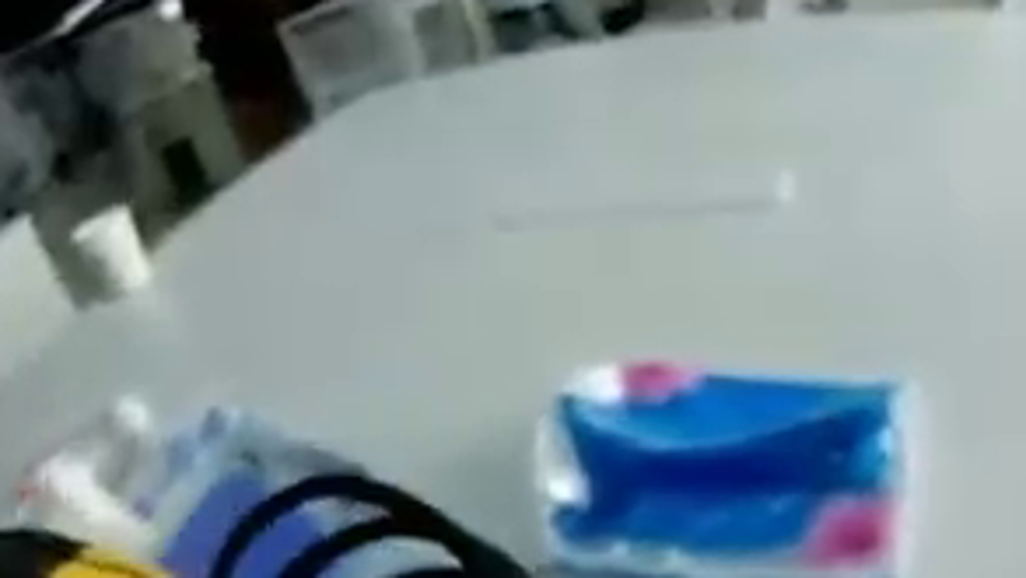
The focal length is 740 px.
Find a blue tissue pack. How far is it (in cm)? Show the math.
Pixel: (716, 485)
Opposite edges: (537, 466), (904, 499)
Apparent span = √((904 − 537)² + (499 − 466)²) = 368 px
Actual span ≈ 13.6 cm
Depth = focal length × actual span ÷ apparent span = 740 × 13.6 ÷ 368 = 27.3 cm
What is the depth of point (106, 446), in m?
0.377
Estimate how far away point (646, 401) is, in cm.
31.2
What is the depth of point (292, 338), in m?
0.484
